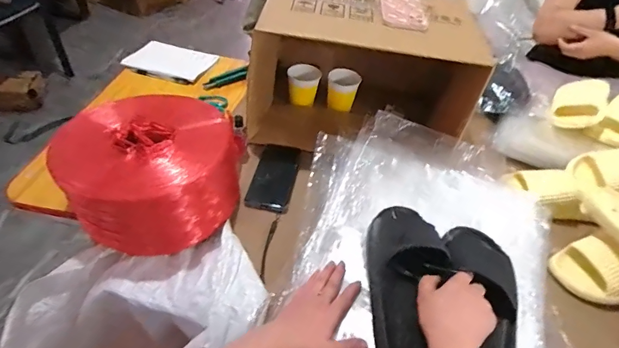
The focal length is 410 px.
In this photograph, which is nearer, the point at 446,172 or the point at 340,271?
the point at 340,271

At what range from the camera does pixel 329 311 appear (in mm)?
557

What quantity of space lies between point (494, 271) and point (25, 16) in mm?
2072

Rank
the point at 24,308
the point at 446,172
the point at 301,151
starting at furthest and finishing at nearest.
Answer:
1. the point at 301,151
2. the point at 446,172
3. the point at 24,308

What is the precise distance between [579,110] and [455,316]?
0.662 m

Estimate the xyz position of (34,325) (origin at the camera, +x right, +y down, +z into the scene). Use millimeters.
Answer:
(-408, 225, 612)

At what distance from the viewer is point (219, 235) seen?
640 mm

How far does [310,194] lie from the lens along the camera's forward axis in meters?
0.678

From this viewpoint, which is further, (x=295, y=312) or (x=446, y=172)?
(x=446, y=172)

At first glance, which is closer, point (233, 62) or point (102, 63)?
point (233, 62)

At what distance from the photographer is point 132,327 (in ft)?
2.187

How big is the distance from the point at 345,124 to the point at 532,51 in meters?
0.863

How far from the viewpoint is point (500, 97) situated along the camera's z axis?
3.234ft

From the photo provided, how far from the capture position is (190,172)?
574mm

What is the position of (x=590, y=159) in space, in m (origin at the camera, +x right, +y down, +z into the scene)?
(0.567, -0.029, 0.830)

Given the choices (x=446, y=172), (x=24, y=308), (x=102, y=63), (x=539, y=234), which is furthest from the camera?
(x=102, y=63)

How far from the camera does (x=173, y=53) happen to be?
1.070 m

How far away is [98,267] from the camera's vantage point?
0.628 meters

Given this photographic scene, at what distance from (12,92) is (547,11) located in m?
2.323

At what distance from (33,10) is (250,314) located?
1.888 meters

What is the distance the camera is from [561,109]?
3.095 ft

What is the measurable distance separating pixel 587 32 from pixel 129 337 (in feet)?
4.253

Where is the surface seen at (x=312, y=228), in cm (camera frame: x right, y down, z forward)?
(0.5, 8.7, 66.0)
